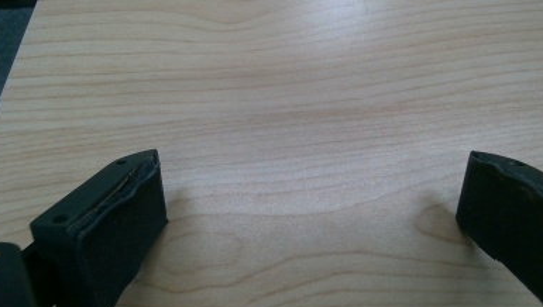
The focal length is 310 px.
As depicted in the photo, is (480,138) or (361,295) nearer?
(361,295)

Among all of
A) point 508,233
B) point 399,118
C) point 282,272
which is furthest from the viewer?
point 399,118

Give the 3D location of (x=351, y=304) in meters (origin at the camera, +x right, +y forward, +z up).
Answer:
(0.023, 0.085, -0.043)

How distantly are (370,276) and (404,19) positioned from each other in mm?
109

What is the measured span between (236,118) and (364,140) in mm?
47

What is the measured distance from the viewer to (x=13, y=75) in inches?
4.97

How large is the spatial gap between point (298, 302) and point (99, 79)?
11.1 cm

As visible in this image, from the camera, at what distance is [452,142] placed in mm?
106

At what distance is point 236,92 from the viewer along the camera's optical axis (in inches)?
4.67

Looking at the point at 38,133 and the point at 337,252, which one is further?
the point at 38,133

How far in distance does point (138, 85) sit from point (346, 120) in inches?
3.21

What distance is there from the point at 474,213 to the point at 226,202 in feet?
0.234

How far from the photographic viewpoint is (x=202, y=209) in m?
0.099

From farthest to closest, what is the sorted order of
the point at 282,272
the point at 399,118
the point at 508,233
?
1. the point at 399,118
2. the point at 282,272
3. the point at 508,233

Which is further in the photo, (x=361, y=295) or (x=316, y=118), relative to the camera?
(x=316, y=118)

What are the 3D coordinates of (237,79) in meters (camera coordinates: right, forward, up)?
(-0.013, 0.121, 0.029)

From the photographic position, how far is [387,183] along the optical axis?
0.100 metres

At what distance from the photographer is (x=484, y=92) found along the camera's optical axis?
11.5cm

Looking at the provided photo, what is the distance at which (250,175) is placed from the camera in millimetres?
104

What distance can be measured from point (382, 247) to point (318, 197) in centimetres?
2.5

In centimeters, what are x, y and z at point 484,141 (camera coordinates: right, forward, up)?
(7.5, 10.6, 0.4)

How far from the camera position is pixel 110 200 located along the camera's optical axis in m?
0.065

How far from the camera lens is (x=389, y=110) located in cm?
11.3
